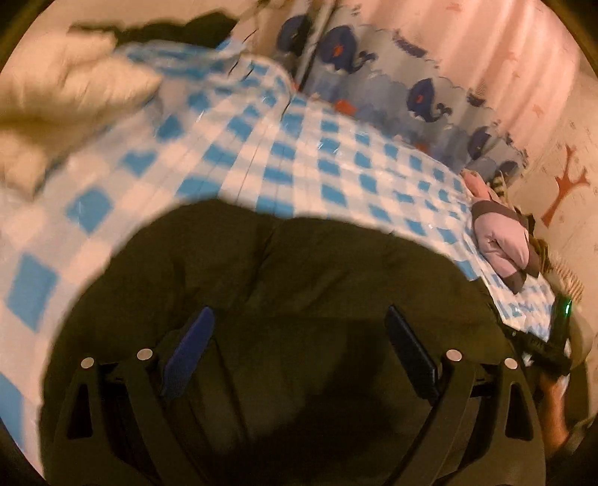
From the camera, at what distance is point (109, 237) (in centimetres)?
17.1

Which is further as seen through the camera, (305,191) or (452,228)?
(452,228)

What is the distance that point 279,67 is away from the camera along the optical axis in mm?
586

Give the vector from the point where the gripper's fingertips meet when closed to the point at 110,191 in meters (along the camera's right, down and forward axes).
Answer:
(-0.218, -0.096, 0.067)

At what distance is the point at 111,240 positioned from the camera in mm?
171

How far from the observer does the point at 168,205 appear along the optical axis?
242 mm

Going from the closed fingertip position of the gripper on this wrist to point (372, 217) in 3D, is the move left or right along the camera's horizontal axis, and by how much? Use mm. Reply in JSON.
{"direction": "right", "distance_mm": 152}

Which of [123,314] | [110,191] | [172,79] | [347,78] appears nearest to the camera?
[123,314]

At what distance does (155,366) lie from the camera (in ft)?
0.212

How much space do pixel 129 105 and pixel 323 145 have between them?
0.466 metres

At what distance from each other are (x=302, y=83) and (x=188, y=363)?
1008mm

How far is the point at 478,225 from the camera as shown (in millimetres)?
649

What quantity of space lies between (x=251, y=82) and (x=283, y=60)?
1.501 feet

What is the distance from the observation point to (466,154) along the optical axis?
861mm

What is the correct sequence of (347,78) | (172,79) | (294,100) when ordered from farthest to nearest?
(347,78), (294,100), (172,79)

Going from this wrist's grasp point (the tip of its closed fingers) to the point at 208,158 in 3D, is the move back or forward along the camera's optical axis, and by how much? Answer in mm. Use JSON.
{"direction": "forward", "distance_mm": 215}

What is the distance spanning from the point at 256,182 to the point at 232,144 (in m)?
0.120

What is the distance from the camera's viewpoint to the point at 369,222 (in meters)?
0.425

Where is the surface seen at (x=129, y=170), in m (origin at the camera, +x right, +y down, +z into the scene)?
(-0.221, -0.097, 0.234)

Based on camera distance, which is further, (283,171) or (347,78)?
(347,78)

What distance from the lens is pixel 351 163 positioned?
22.44 inches

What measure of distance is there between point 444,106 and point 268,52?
33.61 inches

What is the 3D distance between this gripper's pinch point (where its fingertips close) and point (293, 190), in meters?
0.290

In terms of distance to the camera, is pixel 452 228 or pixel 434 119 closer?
pixel 452 228

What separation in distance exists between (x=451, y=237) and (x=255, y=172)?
1.648 feet

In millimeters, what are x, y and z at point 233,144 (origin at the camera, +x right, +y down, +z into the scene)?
(-126, -196, 409)

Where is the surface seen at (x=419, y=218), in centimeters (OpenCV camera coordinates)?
(30.5, -6.4, 51.8)
